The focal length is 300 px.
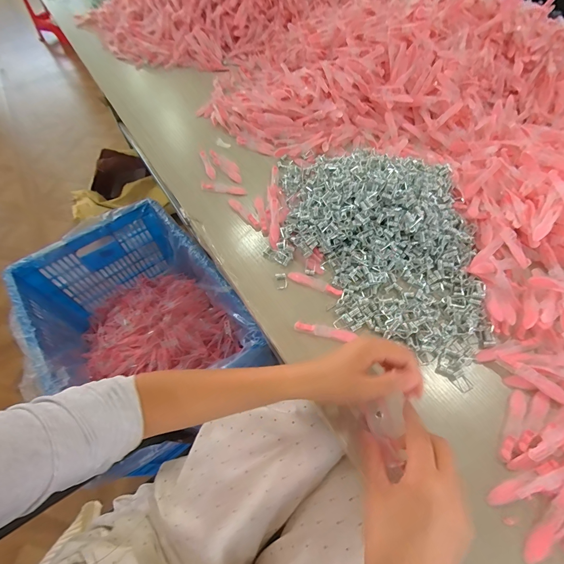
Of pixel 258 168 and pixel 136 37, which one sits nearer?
pixel 258 168

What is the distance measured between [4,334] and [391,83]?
163.7 centimetres

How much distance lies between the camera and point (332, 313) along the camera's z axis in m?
0.39

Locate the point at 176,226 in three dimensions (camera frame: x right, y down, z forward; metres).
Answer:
(-0.339, -0.179, 0.960)

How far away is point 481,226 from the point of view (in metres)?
0.43

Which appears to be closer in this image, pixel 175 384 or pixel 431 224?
pixel 175 384

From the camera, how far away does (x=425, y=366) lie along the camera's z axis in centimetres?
34.2

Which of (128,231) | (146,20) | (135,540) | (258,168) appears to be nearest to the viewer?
(135,540)

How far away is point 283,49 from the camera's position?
752 mm

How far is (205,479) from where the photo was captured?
1.256 ft

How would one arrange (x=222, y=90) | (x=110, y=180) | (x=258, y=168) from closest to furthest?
(x=258, y=168), (x=222, y=90), (x=110, y=180)

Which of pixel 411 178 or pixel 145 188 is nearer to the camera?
pixel 411 178

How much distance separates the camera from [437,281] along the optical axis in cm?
40.3

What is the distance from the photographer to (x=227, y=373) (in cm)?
31.4

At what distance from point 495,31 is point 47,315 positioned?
54.09 inches

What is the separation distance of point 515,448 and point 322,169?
1.403 feet

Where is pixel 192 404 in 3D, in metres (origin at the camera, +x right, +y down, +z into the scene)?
(-0.091, 0.124, 0.304)

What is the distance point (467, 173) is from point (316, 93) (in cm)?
33.3

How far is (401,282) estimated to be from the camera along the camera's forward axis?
1.341ft

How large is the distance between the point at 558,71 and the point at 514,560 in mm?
804

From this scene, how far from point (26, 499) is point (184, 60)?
0.96 meters

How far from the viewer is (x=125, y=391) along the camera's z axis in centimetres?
30.7

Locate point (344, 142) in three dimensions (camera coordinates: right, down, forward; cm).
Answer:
(12.0, -27.0, 57.8)
